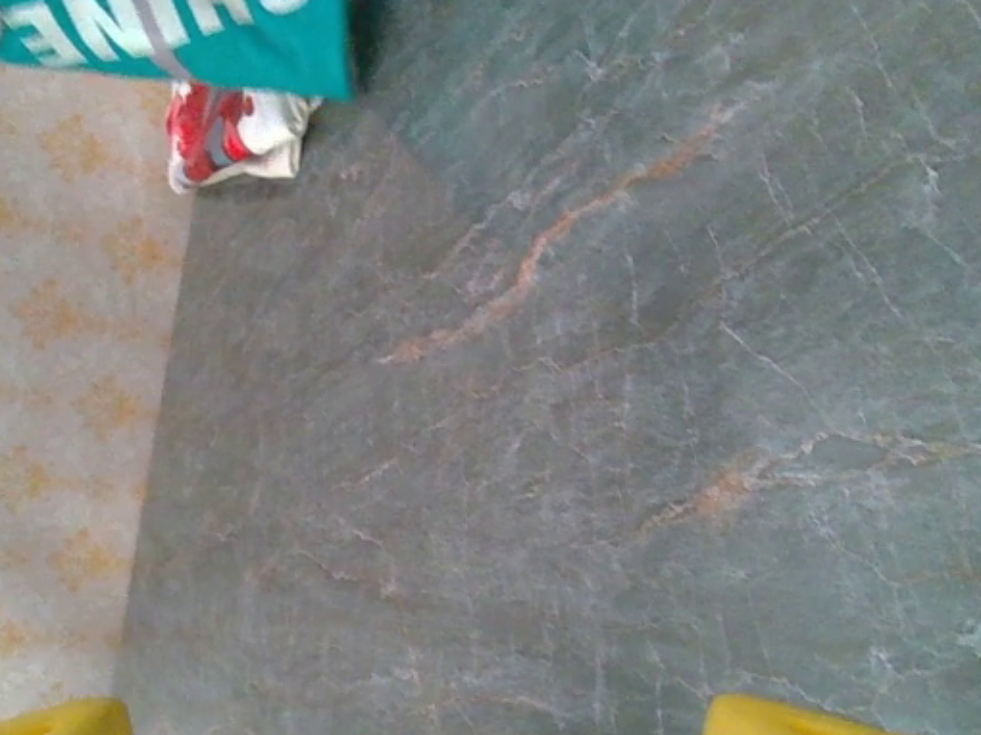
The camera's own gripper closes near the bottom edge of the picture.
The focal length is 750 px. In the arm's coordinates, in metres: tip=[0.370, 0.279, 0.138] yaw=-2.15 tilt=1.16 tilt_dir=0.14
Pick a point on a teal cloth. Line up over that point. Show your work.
Teal cloth: pixel (293, 43)
Going straight down, the gripper lands at: (879, 711)
Error right in the picture ≈ -0.188 m
Error up in the picture ≈ 0.302 m
Picture right, in the arm's axes = (cos(yaw), sin(yaw)) = (cos(-2.15), sin(-2.15)) = (-0.547, -0.837)
Picture up, in the arm's axes = (-sin(yaw), cos(yaw)) = (0.837, -0.547)
Move = error right × picture right + error up × picture up = -0.188 × (-0.547, -0.837) + 0.302 × (0.837, -0.547) = (0.356, -0.008) m
Goal = tip + move = (0.370, 0.279) + (0.356, -0.008) = (0.726, 0.271) m
Length of the move = √(0.356² + (-0.008)²) = 0.356 m
Already lined up (within 0.02 m)? 0.356 ≥ 0.02, so no
